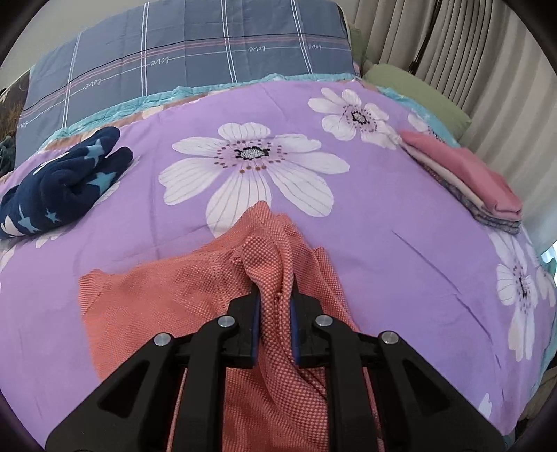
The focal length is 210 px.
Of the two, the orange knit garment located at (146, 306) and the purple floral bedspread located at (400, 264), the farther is the purple floral bedspread.
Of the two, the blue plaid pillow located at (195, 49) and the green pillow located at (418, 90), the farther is the green pillow.
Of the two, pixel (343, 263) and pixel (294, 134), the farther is pixel (294, 134).
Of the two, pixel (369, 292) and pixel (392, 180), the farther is pixel (392, 180).
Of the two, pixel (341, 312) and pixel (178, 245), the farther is pixel (178, 245).
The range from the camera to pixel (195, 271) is 133 mm.
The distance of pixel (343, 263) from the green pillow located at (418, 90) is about 923 mm.
